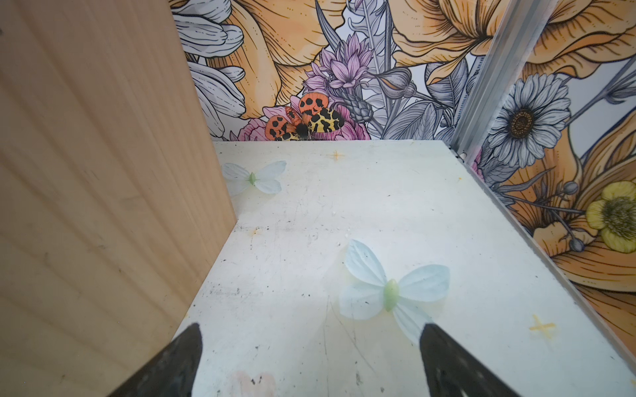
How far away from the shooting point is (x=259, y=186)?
0.33m

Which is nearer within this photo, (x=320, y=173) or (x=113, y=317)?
(x=113, y=317)

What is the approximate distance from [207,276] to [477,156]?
19.39 inches

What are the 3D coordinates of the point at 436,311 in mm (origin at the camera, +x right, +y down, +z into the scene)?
(112, 86, 201)

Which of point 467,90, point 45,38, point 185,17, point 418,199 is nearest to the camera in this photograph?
point 45,38

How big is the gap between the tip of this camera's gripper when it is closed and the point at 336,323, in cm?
11.1

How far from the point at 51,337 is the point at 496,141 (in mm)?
544

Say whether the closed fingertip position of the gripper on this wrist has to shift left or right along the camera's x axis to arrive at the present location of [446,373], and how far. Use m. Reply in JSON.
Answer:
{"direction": "right", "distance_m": 0.047}

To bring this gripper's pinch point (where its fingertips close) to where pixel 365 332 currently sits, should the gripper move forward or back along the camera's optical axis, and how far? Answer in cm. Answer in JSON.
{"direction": "forward", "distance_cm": 9.5}

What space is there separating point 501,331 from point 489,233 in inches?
4.48

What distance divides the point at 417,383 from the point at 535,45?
0.43 meters

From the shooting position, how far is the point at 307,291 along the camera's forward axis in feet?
0.70

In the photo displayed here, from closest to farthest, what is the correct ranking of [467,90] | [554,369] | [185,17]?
[554,369]
[185,17]
[467,90]

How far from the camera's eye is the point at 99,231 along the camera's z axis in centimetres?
11.9

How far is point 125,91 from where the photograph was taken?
0.13 m

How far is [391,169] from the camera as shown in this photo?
355 millimetres

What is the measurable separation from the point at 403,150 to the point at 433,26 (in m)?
0.17

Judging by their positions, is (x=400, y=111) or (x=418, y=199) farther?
(x=400, y=111)

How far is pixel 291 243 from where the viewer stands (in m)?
0.26

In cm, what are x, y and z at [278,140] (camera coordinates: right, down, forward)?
(-6.9, -13.4, 45.6)

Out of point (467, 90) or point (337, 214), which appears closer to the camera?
point (337, 214)

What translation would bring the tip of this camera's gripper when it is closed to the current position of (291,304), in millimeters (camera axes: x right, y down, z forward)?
(-18, 31, 111)

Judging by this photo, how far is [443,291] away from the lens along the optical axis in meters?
0.21

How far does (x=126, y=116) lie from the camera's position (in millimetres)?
129

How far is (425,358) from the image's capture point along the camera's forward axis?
0.293 ft

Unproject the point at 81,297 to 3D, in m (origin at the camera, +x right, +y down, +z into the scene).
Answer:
(-0.117, 0.041, 0.113)

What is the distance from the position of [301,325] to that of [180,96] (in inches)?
7.77
